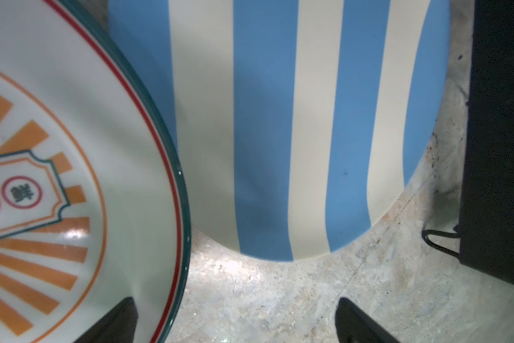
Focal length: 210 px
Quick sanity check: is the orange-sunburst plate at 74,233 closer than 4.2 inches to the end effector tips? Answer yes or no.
yes
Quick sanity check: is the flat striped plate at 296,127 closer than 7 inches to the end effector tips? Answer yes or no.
yes
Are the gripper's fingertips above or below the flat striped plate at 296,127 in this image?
below
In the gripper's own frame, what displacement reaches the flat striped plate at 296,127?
right: 1.4 inches, up: 2.5 inches and forward: 2.3 inches
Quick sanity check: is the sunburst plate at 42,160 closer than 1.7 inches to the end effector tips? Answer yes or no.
no
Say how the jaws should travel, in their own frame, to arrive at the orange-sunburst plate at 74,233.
left: 2.7 inches, up: 1.3 inches and forward: 0.4 inches
